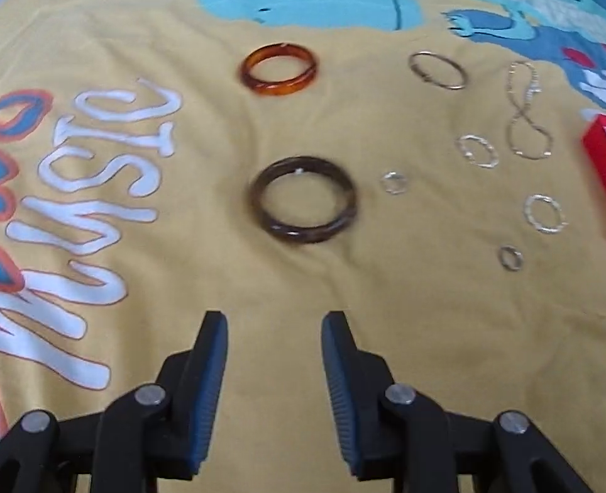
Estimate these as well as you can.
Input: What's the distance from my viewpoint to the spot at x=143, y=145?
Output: 29.0 cm.
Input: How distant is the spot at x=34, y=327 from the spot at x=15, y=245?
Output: Around 7.2 cm.
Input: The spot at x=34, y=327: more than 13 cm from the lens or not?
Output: yes
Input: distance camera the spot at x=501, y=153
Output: The spot at x=501, y=153 sits about 31.5 cm away.
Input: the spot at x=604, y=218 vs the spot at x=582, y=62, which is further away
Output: The spot at x=582, y=62 is further.
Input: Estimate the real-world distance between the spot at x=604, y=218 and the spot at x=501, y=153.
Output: Around 12.1 cm, point to point.
